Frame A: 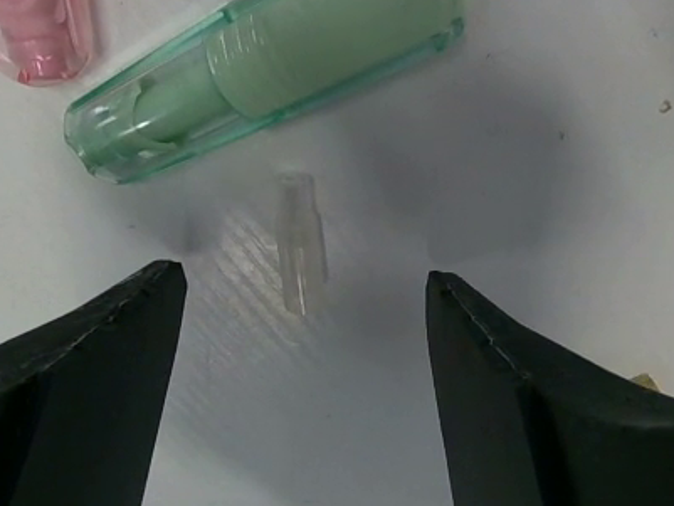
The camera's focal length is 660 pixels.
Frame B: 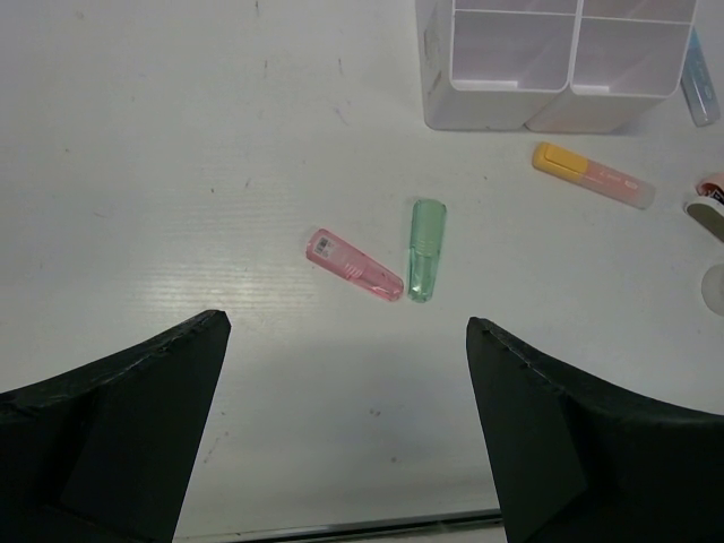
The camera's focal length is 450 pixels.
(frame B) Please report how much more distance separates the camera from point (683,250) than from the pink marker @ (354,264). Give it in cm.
About 5.7 cm.

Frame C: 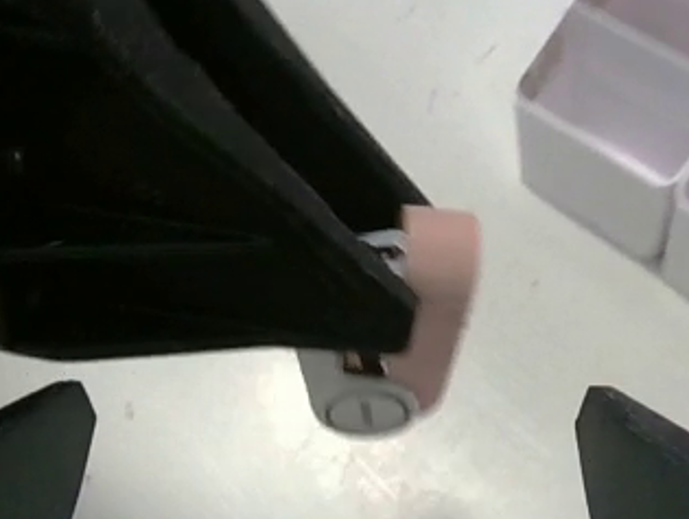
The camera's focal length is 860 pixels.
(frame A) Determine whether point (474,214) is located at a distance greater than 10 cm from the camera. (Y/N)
Y.

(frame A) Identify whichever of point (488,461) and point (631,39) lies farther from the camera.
I'd go with point (631,39).

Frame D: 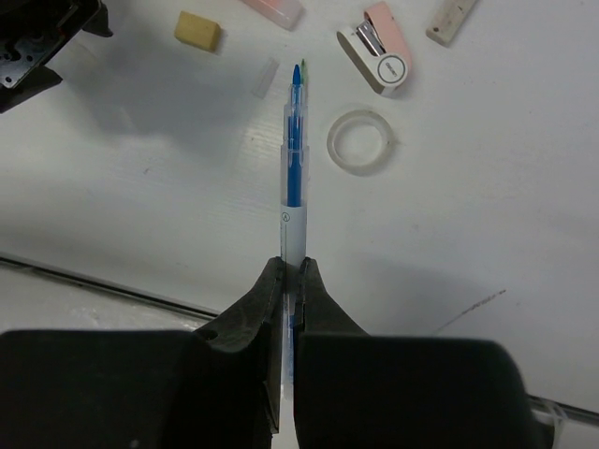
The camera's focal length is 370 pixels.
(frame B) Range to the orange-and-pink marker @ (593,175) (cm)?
About 39.2 cm.

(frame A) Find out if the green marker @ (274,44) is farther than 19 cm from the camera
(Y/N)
N.

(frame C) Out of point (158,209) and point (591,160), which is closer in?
Point (158,209) is nearer.

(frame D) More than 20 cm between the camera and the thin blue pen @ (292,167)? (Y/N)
N.

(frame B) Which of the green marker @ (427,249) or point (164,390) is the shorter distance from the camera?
Point (164,390).

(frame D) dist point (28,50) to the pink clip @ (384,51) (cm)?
Close to 23.8 cm.

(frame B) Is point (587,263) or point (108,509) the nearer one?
That would be point (108,509).

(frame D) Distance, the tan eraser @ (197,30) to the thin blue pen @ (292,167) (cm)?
~23.9 cm

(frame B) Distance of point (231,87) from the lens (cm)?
Around 36.9 cm.

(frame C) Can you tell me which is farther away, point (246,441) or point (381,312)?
Point (246,441) lies farther out.

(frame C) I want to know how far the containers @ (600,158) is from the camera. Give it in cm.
I'd estimate 39.7 cm.

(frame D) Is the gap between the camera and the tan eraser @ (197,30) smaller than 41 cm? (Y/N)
Y.

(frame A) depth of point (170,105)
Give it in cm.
Roughly 12.8 cm.

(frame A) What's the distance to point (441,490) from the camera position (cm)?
Point (441,490) sits about 19.6 cm away.

